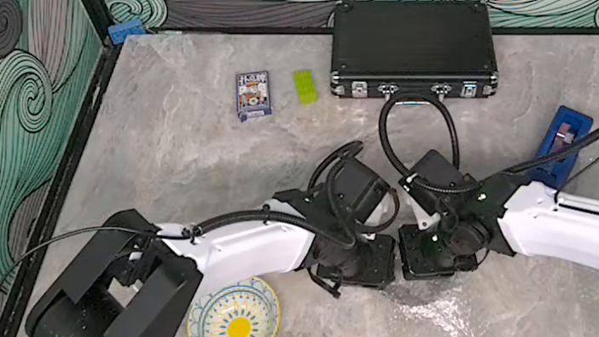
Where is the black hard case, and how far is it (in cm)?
(392, 49), 114.6 cm
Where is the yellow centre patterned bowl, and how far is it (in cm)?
(235, 330), 85.5 cm
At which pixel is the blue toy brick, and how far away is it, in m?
(119, 33), 1.246 m
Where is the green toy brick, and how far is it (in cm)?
(304, 81), 114.0 cm
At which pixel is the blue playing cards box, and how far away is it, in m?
(250, 88), 1.125 m
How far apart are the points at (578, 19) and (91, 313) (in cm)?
106.1
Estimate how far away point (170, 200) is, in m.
1.001
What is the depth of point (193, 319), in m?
0.824
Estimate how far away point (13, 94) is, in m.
0.967
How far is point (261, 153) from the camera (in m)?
1.059
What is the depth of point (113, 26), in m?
1.252
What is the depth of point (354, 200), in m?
0.723
